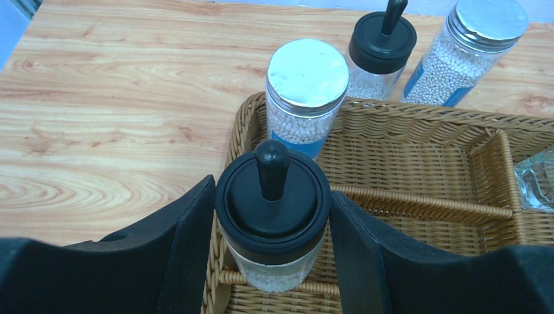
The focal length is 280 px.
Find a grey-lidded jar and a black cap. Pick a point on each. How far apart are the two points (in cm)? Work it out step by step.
Grey-lidded jar: pixel (485, 24), depth ≈ 22.4 cm
Black cap: pixel (274, 191), depth ≈ 11.4 cm
Gap across the image ≈ 20.6 cm
Depth gap = 22.4 - 11.4 = 11.0 cm
Distance = √(gap across the image² + depth gap²) = √(20.6² + 11.0²) = 23.4 cm
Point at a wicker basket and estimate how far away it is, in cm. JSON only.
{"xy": [418, 160], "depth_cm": 33.1}
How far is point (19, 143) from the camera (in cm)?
35.2
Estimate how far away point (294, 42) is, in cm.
20.1
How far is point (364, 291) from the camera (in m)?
0.09
